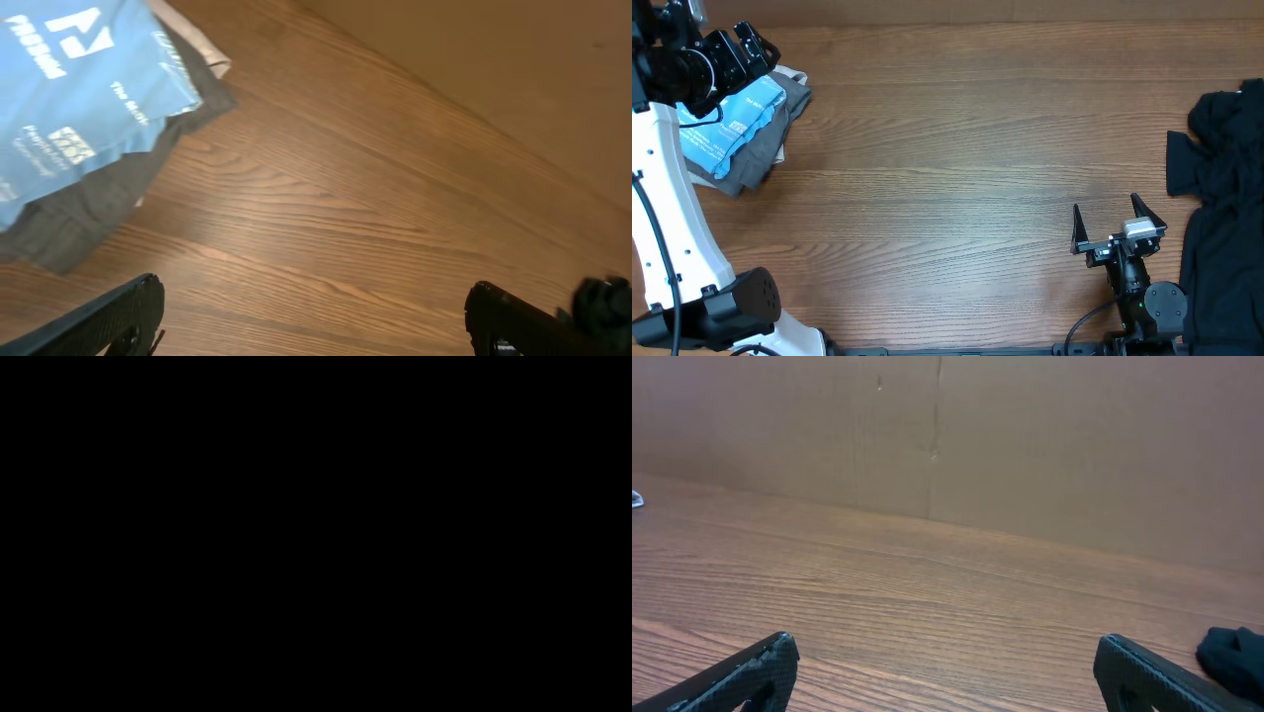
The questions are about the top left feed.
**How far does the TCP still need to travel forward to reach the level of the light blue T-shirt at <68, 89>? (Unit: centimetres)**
20.6 cm

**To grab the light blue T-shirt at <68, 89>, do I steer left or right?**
left

